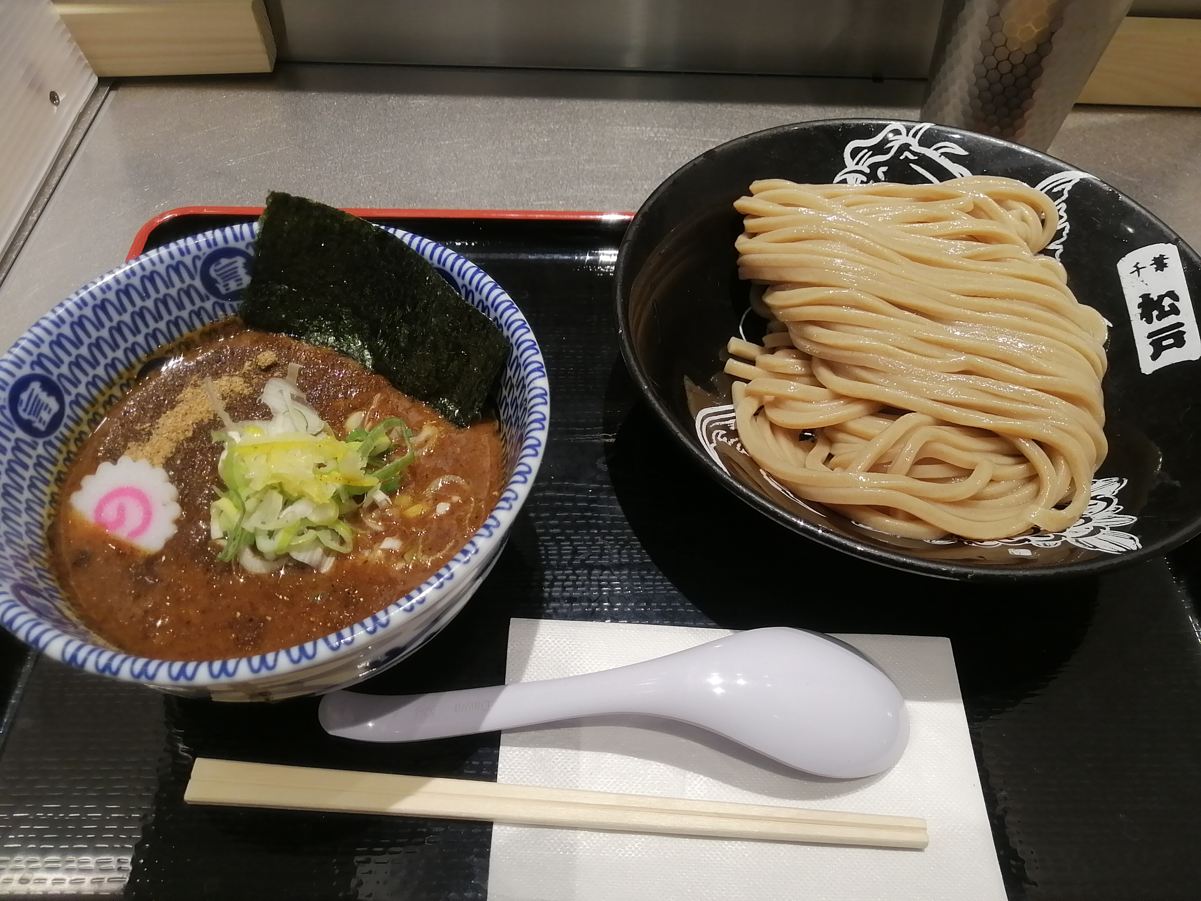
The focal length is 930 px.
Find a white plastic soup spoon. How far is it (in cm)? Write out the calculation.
Location: (685, 686)
Edges: (324, 705), (901, 701)
Size in the image = √((901 − 324)² + (705 − 701)²) = 577 px
Physical size ≈ 17.0 cm
Distance = focal length × physical size ÷ size in the image = 930 × 17.0 ÷ 577 = 27.4 cm
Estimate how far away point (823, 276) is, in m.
0.344
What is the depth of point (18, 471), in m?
0.264
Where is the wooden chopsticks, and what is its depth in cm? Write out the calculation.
Location: (532, 806)
Edges: (190, 782), (929, 842)
Size in the image = √((929 − 190)² + (842 − 782)²) = 741 px
Physical size ≈ 20.9 cm
Distance = focal length × physical size ÷ size in the image = 930 × 20.9 ÷ 741 = 26.2 cm
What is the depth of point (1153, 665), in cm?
30.2
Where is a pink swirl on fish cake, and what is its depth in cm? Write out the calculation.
Location: (130, 502)
Edges: (82, 481), (174, 523)
Size in the image = √((174 − 82)² + (523 − 481)²) = 101 px
Physical size ≈ 3.1 cm
Distance = focal length × physical size ÷ size in the image = 930 × 3.1 ÷ 101 = 28.5 cm
